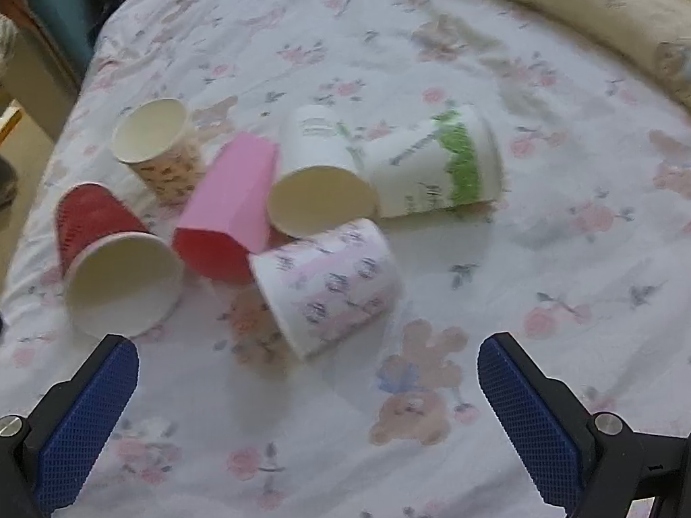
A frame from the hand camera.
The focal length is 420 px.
Q: Turn the image a quarter turn counterclockwise. Which of the red ribbed cup near [108, 254] or the patterned cup near [160, 151] would then be further left?
A: the patterned cup
Q: Sorting the red ribbed cup near [108, 254] and the green-printed cup near [435, 162] by pixel x in descending order, which comes first, the green-printed cup near [435, 162] or the red ribbed cup near [108, 254]?
A: the green-printed cup
Q: In the image, which direction should the green-printed cup near [435, 162] be nudged to increase its distance from the plain white cup near [320, 175], right or left?
A: right
Q: Swinging the camera right or left: which one points it more at the pink faceted cup near [227, 206]?
A: left
Q: Would a robot that believes the plain white cup near [320, 175] is further right than the red ribbed cup near [108, 254] in this view be mistaken?
A: no
Q: Measuring each object's horizontal distance from the right edge of the image, which is closer, the pink faceted cup near [227, 206] or the floral-print cup near [331, 290]?
A: the floral-print cup
